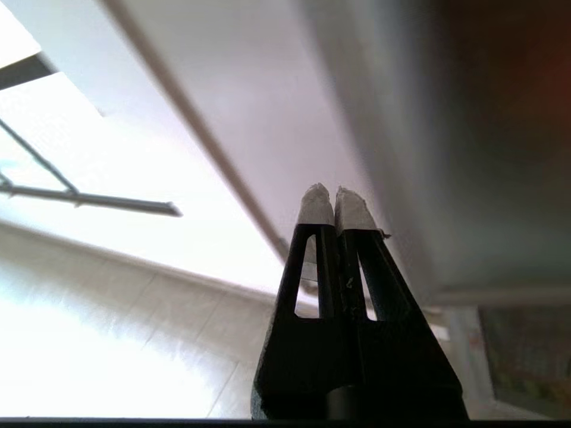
### Determine the additional camera distance of the point at <171, 157> over the point at <311, 107>. I need it in metres. Leave out the unit.
0.389

### Q: distance between the point at <311, 107> and the point at <60, 346>, in metres? Leave out the unit.
2.202

### Depth reading at the point at <60, 346>, in metres? Leave out the unit.
2.244

### Next: depth of the point at <226, 239> minus depth of the point at <206, 90>. I need it in metres. Leave out the unit.
0.555

### How far does the camera sit from the point at <181, 112>, in metres? Leave out the unit.
0.985

### Estimate how far from the lens the point at <183, 296> is. I need it in metres. Leave out the unit.
2.065

